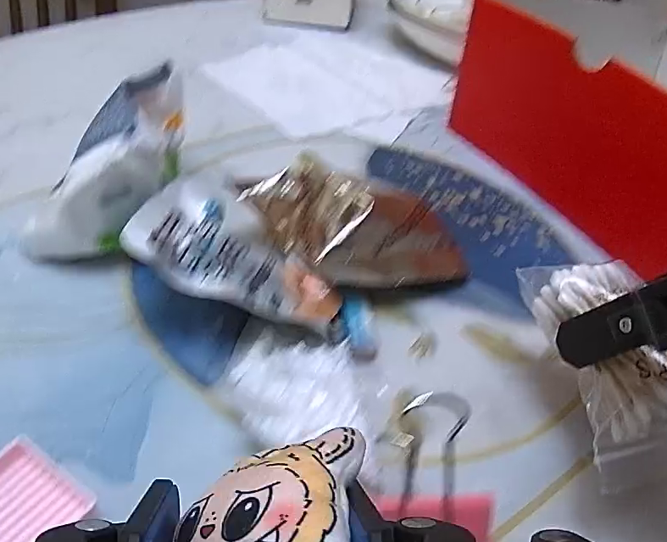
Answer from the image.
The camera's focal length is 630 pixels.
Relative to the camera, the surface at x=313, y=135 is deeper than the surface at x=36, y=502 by 23 cm.
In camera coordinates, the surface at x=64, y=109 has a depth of 43 cm.
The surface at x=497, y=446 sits 25 cm from the camera.
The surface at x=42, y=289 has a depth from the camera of 28 cm.
